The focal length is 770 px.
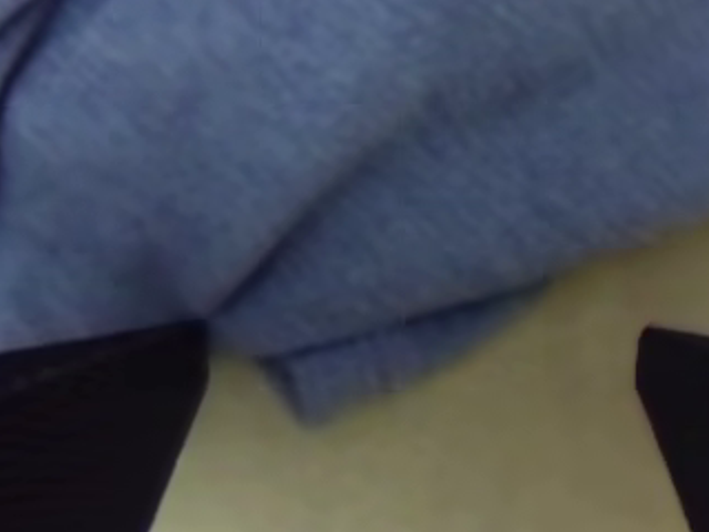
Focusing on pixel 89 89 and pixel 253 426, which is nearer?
pixel 89 89

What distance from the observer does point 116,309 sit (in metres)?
0.12

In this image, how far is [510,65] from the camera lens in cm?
10.8

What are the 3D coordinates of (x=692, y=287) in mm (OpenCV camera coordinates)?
(62, 5, 131)

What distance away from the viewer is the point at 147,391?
9.6 cm

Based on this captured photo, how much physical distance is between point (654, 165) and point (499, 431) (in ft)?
0.17

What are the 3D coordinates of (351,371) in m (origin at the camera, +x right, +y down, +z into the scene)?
(-0.001, 0.017, 0.125)

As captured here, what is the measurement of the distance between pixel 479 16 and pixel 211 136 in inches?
1.68

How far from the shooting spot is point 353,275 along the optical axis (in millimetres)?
115

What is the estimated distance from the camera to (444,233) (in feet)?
0.37

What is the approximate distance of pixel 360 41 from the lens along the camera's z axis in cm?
10.5

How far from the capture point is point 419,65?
106 millimetres

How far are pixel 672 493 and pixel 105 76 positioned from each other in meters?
0.12

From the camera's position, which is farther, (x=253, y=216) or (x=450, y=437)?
(x=450, y=437)

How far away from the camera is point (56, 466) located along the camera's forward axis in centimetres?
7.5

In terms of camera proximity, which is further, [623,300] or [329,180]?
[623,300]

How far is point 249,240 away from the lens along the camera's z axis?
4.38 inches

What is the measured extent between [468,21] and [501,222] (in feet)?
0.10

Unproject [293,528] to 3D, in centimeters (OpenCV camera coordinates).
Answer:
(-1.1, 4.7, 13.1)

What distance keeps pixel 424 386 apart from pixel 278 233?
39 mm

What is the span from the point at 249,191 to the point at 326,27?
0.03m
